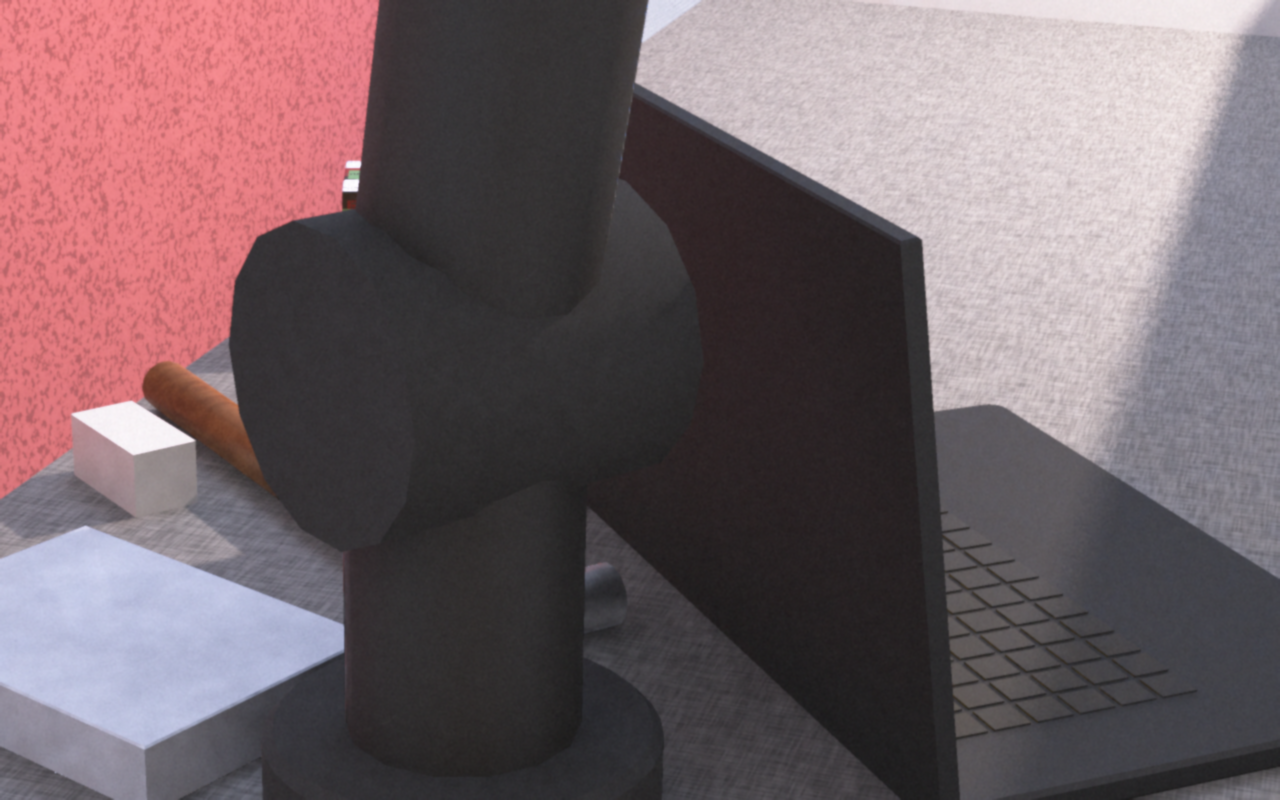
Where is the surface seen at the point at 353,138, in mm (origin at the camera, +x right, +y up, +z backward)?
(-275, 251, -2412)

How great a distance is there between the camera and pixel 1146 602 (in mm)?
1058

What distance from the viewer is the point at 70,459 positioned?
1206 mm

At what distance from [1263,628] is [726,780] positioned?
0.254 meters

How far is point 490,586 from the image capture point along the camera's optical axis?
830 millimetres

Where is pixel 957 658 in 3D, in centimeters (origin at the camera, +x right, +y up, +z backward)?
(12.7, -10.3, -100.3)

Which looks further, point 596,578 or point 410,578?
point 596,578

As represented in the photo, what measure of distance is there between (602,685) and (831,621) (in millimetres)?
88

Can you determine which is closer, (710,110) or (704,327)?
(704,327)

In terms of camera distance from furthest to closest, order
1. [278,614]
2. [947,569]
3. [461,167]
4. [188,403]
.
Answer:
[188,403], [947,569], [278,614], [461,167]

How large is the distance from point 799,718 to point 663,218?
202mm

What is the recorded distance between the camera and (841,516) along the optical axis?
89.9 cm

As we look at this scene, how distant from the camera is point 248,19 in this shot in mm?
2150

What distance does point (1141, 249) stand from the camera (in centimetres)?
158.5

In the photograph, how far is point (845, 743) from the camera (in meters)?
0.951

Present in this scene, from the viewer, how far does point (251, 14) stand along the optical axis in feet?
7.069

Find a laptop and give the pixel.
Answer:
(848, 526)

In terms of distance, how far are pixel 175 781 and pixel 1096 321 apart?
71.9 cm
